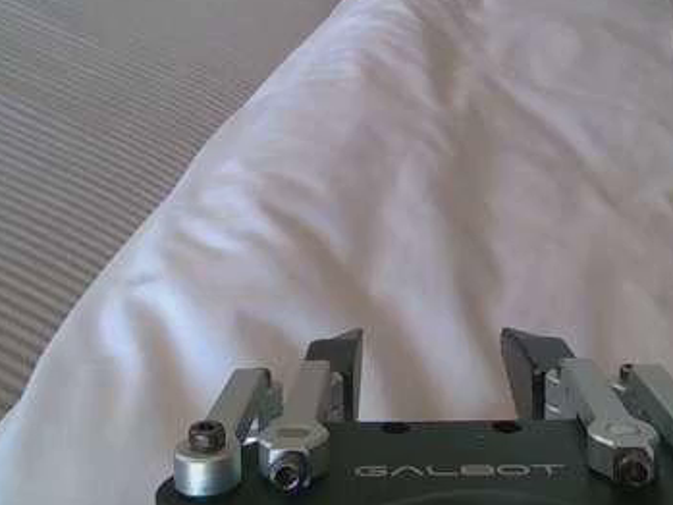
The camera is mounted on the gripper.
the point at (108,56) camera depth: 776 millimetres
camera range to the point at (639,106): 641 millimetres
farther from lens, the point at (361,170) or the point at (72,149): The point at (72,149)
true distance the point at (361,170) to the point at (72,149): 315 millimetres
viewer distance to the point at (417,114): 524 millimetres
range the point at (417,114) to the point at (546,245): 135 millimetres
